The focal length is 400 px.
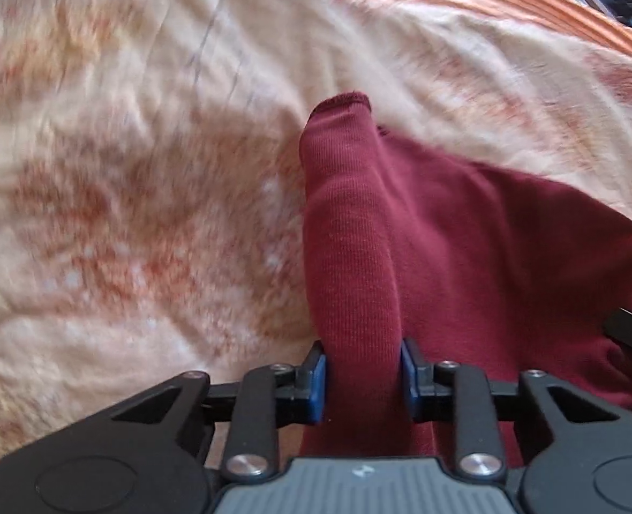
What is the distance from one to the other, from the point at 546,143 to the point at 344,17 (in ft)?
0.80

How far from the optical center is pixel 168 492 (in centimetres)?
5.3

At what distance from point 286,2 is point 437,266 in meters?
0.29

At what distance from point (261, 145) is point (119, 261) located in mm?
123

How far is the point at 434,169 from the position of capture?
250mm

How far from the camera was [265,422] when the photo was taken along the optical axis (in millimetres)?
77

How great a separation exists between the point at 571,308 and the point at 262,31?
33.1 centimetres

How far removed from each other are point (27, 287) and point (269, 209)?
0.17 metres

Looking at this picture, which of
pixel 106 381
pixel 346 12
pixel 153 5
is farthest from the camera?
pixel 346 12

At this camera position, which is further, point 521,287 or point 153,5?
point 153,5

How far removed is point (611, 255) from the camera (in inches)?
8.19

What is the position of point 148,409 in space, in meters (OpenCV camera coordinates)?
(-0.042, 0.037, 0.086)

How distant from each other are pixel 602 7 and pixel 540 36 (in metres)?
1.65

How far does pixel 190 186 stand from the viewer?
0.828ft

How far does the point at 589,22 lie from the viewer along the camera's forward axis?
2.985 ft

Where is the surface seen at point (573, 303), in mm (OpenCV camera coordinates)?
(162, 30, 213)

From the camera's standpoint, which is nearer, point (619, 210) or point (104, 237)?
point (104, 237)

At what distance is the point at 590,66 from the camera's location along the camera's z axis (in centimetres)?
46.3

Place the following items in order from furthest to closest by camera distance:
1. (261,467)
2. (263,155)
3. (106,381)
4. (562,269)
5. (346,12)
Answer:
(346,12), (263,155), (562,269), (106,381), (261,467)

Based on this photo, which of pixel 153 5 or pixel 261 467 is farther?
pixel 153 5

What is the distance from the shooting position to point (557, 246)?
0.23 meters

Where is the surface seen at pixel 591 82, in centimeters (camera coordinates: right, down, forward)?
(40.3, -26.4, 44.5)

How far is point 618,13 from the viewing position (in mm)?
1326
